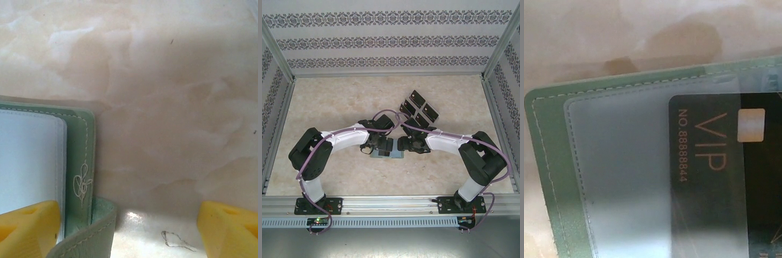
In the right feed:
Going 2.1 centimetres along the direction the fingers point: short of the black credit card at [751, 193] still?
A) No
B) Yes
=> A)
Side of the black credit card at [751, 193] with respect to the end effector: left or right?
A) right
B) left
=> A)
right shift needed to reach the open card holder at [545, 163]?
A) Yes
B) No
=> B)
